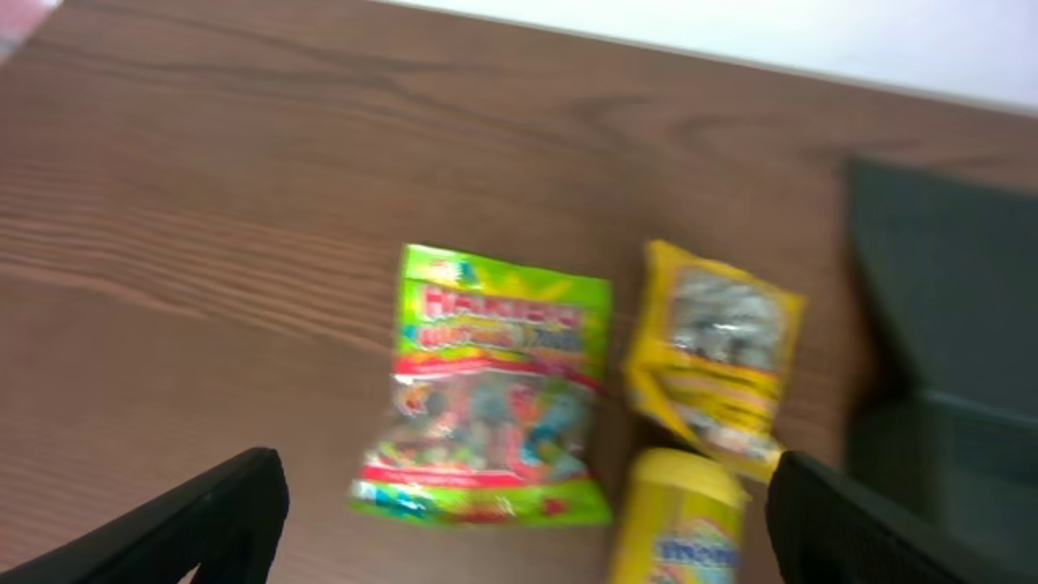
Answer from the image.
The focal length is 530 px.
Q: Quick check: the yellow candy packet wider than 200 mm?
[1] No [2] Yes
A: [1] No
